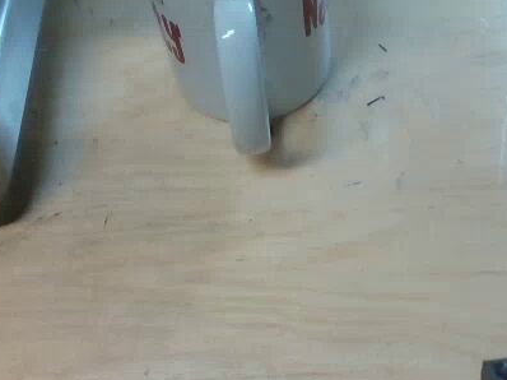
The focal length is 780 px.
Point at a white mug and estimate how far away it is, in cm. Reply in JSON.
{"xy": [235, 19], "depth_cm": 29.8}
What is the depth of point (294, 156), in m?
0.362
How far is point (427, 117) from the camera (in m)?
0.366
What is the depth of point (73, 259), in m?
0.343
